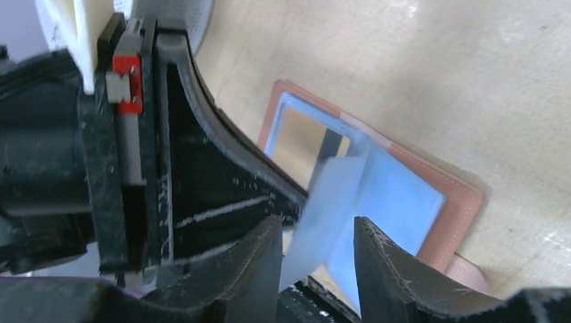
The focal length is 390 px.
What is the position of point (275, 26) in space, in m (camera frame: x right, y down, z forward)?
(-0.006, -0.096, 0.279)

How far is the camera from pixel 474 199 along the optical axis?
0.645 feet

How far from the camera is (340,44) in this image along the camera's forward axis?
0.244 metres

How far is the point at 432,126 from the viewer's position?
0.688 ft

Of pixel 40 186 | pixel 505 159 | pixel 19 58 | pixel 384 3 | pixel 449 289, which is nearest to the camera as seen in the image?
pixel 449 289

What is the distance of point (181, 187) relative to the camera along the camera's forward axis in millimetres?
176

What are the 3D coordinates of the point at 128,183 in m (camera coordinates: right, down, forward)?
(-0.057, 0.008, 0.148)

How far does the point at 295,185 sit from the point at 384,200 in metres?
0.061

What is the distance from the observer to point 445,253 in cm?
21.2

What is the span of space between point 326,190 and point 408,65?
8.4cm

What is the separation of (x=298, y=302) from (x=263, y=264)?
21.7 cm

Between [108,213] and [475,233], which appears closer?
[108,213]

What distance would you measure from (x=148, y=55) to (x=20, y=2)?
52.8 cm

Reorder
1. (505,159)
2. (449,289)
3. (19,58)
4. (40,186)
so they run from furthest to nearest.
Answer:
(19,58), (505,159), (40,186), (449,289)

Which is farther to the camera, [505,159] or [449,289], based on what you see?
[505,159]

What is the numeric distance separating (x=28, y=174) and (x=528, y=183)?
21.2cm

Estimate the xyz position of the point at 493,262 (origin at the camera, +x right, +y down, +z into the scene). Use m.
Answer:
(0.110, 0.053, 0.197)

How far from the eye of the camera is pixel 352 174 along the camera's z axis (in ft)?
0.753

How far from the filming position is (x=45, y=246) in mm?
335

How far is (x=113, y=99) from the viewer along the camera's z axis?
0.422 ft

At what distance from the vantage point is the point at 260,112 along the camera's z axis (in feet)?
0.991

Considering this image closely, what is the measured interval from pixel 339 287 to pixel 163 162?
0.561 feet
